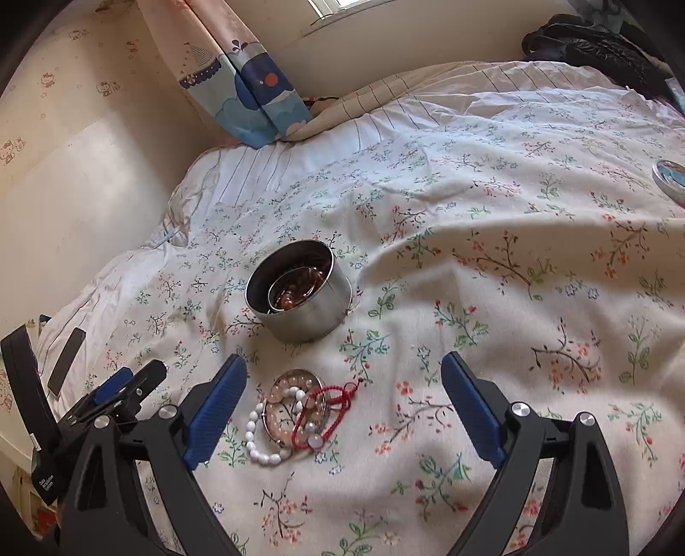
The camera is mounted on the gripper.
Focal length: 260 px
How far is it from the metal tin at [315, 317] over to the floral bedspread at [503, 224]? Reply in plain English. Estimated: 0.175 m.
Can I get the width of the metal tin at [315, 317]? Reply in plain English. About 0.087 m, judging by the image.
